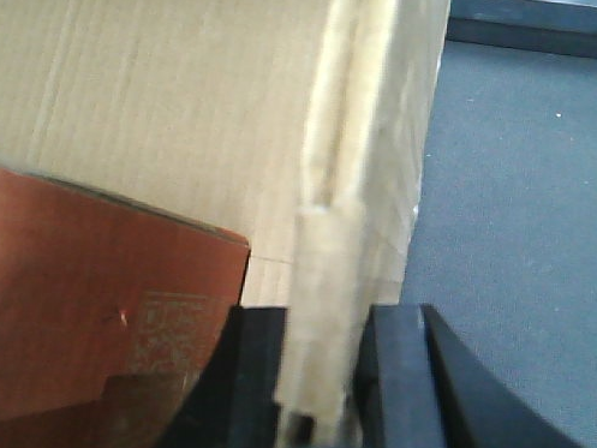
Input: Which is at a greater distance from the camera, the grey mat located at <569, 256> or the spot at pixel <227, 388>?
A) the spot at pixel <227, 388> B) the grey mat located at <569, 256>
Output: B
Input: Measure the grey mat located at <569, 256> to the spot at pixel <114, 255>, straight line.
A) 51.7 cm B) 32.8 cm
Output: A
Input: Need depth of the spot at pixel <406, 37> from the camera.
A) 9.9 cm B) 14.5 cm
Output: A
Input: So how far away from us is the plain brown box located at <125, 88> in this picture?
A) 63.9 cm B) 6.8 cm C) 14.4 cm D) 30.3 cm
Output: D
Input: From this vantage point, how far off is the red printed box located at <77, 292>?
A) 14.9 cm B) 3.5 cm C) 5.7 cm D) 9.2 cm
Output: A
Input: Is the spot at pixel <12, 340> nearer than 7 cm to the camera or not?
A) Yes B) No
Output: B
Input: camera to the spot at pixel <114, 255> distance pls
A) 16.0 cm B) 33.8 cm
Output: A
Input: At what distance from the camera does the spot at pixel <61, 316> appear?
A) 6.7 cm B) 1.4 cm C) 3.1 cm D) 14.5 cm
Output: D
